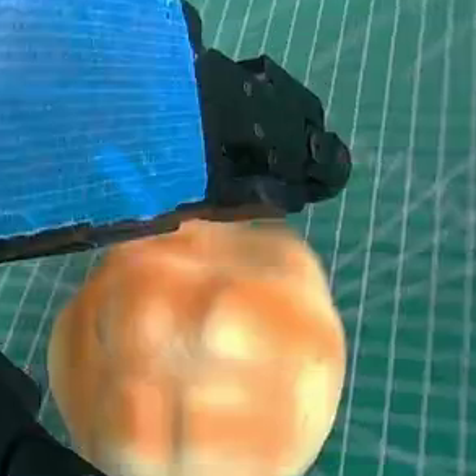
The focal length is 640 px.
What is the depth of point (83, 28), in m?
0.07
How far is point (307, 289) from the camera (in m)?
0.14
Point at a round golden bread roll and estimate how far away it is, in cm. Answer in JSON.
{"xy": [194, 369], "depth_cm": 13.3}
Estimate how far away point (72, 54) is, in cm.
6.9
